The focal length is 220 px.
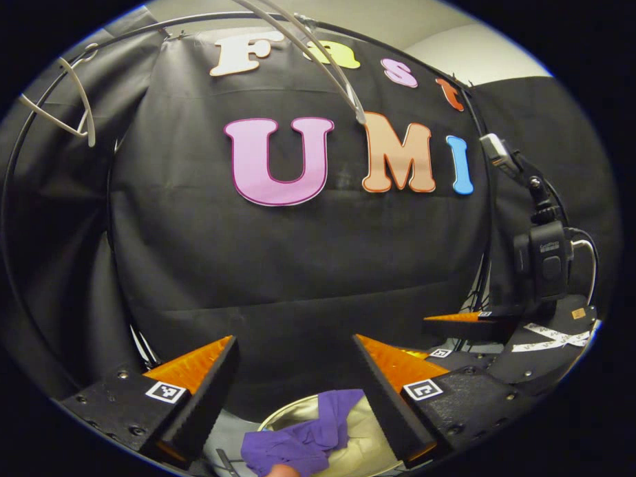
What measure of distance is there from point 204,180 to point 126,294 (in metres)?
0.392

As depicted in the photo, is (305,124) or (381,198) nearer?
(305,124)

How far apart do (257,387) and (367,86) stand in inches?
48.99

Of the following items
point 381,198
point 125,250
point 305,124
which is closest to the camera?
point 125,250

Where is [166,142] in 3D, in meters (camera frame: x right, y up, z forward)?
(-0.374, 0.281, 0.406)

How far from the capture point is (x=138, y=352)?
1.174 ft

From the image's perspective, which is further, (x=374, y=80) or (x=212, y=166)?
(x=374, y=80)

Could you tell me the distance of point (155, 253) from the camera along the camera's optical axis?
1.349 ft

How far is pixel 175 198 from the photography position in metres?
0.423

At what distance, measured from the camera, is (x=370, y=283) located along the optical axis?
1.990 feet

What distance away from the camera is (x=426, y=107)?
647 mm

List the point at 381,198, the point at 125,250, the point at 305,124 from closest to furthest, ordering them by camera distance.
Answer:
the point at 125,250 → the point at 305,124 → the point at 381,198

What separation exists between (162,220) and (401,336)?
765 millimetres

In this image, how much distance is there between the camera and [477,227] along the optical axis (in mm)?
698

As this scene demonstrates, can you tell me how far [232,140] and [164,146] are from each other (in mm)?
183

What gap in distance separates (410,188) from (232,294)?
60.8cm

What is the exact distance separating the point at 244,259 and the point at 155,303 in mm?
272

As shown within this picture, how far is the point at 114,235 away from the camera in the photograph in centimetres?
36.2

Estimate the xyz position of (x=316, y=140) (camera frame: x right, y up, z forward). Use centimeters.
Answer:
(0.4, 29.2, 52.4)

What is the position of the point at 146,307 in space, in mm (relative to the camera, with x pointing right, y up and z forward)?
(-426, -202, 403)

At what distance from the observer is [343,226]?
1.872ft

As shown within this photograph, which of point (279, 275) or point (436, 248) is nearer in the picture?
point (279, 275)

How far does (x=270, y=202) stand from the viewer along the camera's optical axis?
1.663ft
